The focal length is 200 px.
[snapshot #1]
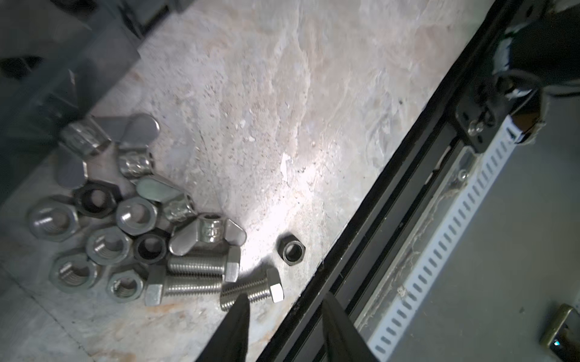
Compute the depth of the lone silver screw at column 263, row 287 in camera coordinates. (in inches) Roughly 6.4 in
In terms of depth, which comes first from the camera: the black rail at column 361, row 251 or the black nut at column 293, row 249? The black nut
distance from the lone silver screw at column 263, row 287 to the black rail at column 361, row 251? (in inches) Roughly 4.2 in
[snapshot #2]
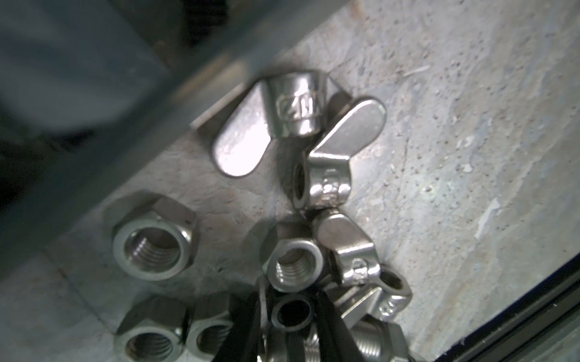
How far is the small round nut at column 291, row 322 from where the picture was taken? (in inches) Roughly 3.6 in
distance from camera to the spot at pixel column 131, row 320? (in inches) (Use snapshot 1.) Roughly 6.0 in
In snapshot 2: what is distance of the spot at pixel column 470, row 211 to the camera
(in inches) Roughly 4.2 in
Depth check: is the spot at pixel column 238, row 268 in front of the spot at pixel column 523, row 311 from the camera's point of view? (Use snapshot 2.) Yes
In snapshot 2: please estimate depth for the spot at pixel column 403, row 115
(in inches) Roughly 3.3 in
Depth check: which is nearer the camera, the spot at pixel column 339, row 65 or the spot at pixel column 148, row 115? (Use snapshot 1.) The spot at pixel column 148, row 115
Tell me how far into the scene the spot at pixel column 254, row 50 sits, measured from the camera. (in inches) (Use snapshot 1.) Roughly 6.2 in
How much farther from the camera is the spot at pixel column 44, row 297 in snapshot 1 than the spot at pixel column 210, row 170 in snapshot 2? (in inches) 2.4 in
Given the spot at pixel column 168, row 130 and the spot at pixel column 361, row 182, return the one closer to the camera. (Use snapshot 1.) The spot at pixel column 168, row 130
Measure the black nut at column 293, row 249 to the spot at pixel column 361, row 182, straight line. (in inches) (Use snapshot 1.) Roughly 3.6 in
